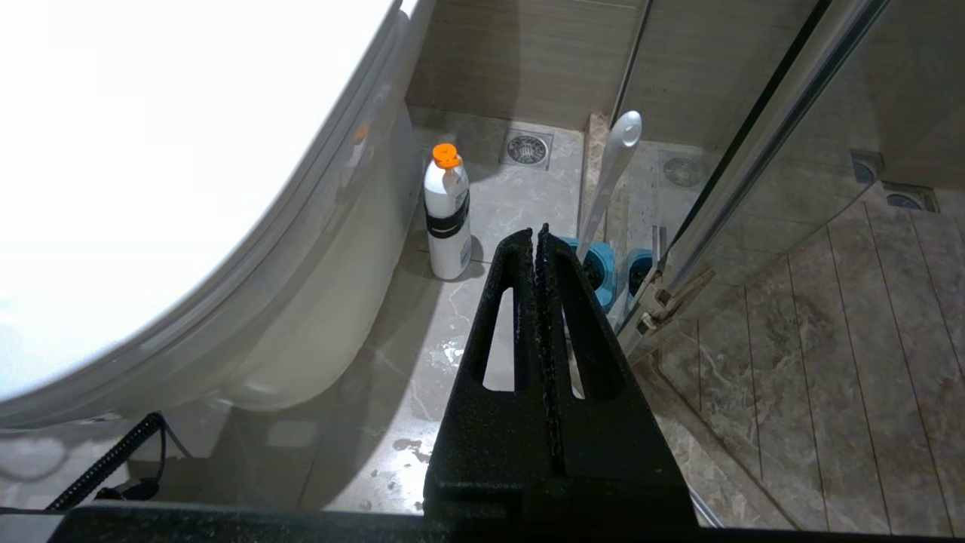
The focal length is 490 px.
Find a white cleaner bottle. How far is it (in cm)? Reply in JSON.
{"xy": [447, 182], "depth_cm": 59.6}
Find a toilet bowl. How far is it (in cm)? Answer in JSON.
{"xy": [209, 155], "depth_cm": 34.2}
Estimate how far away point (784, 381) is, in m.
0.620
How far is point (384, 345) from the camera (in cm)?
71.8
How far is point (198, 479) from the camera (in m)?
0.640
